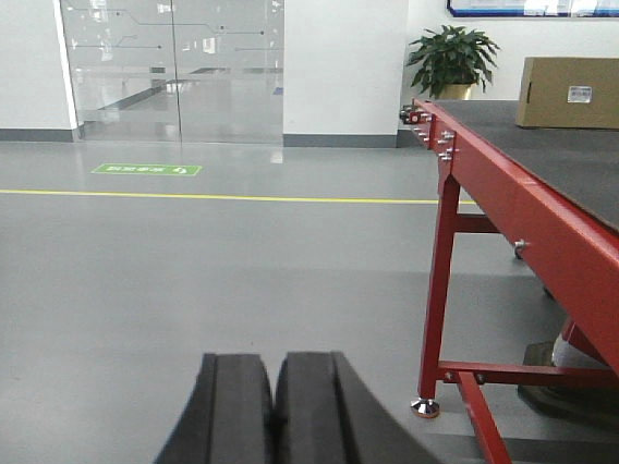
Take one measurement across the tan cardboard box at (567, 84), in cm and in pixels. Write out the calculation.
Real span ≈ 15.3 cm
Edges: (567, 126), (568, 58)
Span in the image = √((568 - 567)² + (126 - 58)²) = 68 px
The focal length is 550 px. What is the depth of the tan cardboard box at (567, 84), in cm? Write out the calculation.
Depth = focal length · real span / span in the image = 550 · 15.3 / 68 = 123.8 cm
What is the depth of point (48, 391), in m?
1.575
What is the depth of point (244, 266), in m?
2.349
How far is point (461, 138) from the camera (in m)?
1.223
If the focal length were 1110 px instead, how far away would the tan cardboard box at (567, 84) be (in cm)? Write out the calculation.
Depth = focal length · real span / span in the image = 1110 · 15.3 / 68 = 249.8 cm
